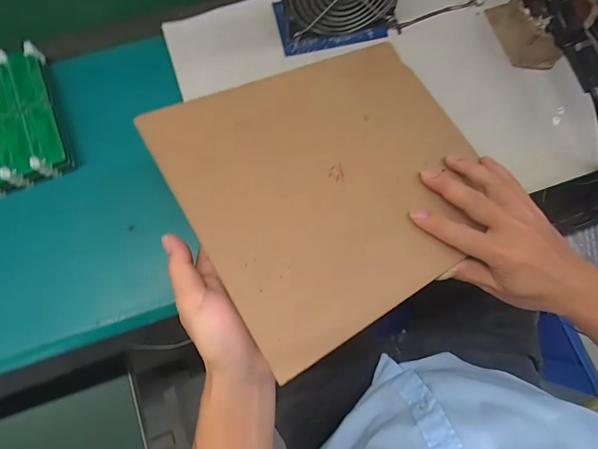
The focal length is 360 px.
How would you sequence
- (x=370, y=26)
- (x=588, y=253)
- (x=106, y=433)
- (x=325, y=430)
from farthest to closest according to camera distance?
1. (x=588, y=253)
2. (x=106, y=433)
3. (x=325, y=430)
4. (x=370, y=26)

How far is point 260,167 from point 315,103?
0.086 m

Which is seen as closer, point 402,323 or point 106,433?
point 402,323

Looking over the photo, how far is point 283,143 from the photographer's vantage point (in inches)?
12.77

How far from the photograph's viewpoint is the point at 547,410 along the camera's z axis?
0.325 metres

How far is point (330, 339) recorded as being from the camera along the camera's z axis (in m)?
0.263

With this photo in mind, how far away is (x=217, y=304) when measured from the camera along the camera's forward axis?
26.3cm

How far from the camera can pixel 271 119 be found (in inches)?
13.07

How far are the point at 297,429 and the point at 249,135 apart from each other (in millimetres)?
400

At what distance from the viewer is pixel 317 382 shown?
48.3 centimetres

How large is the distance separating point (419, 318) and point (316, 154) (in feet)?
1.000

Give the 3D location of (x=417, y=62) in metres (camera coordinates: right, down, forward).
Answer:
(0.133, -0.182, 0.400)

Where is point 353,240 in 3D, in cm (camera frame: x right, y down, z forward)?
(4.6, 1.4, 30.3)

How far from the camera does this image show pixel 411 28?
40.4 cm

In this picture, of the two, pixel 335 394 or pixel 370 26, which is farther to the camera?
pixel 335 394

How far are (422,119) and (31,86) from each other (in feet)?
1.304

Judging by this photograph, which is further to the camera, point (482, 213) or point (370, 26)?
point (370, 26)

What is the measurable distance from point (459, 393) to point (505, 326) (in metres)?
0.149

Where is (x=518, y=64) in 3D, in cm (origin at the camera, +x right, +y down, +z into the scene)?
(24.3, -17.7, 38.8)

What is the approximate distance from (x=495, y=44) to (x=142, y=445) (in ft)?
2.426

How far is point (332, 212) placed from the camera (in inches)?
12.15

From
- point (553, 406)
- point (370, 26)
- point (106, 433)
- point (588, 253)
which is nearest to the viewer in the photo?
point (553, 406)

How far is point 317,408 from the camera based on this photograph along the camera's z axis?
48.3cm
